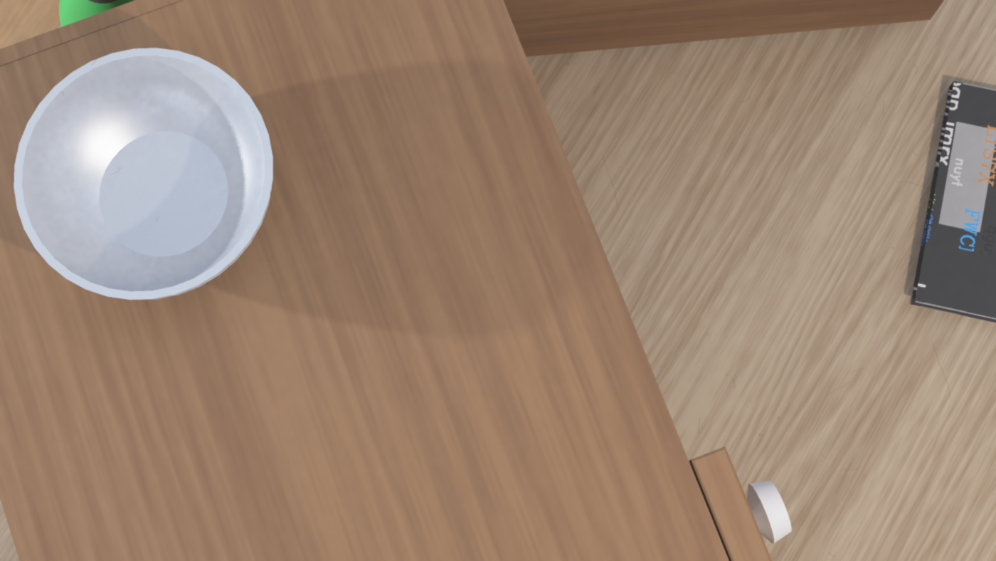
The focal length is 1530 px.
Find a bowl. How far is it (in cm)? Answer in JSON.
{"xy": [144, 174], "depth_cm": 59.5}
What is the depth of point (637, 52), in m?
0.82
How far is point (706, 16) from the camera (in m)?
0.79
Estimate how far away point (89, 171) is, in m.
0.59
